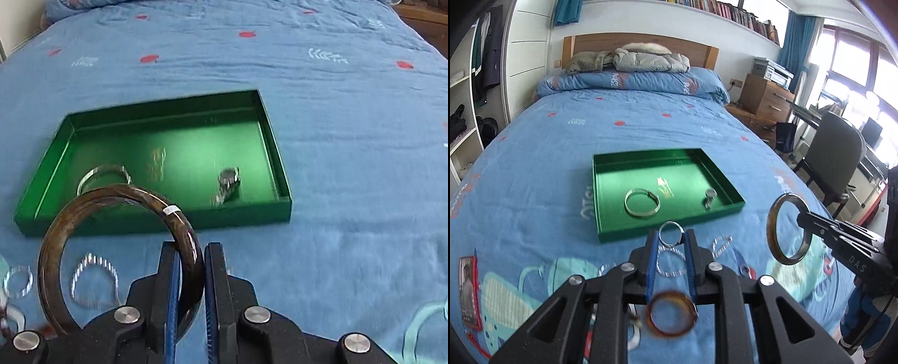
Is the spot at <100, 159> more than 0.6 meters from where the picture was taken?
No

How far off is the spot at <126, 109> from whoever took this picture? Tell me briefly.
Roughly 0.46 meters from the viewpoint.

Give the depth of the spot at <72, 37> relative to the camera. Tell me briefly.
Maybe 0.91 meters.

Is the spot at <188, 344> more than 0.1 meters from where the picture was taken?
Yes

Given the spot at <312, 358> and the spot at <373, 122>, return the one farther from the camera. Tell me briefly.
The spot at <373, 122>, it's more distant.

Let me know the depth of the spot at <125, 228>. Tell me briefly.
0.32 meters.

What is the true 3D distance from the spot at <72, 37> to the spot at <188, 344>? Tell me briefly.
It comes to 1.02 meters.

